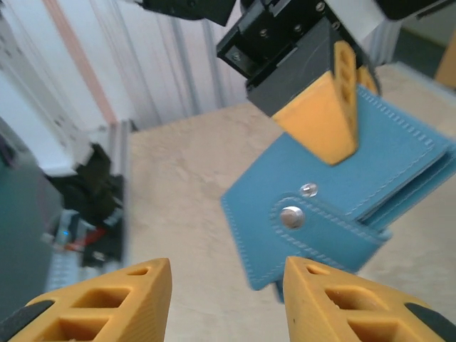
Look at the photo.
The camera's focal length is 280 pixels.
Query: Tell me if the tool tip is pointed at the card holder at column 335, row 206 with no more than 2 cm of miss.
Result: no
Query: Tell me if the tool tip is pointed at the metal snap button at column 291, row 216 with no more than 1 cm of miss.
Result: no
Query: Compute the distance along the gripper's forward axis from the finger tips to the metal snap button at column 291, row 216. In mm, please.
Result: Around 32 mm forward.
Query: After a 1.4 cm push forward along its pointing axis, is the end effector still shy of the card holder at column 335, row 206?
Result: yes
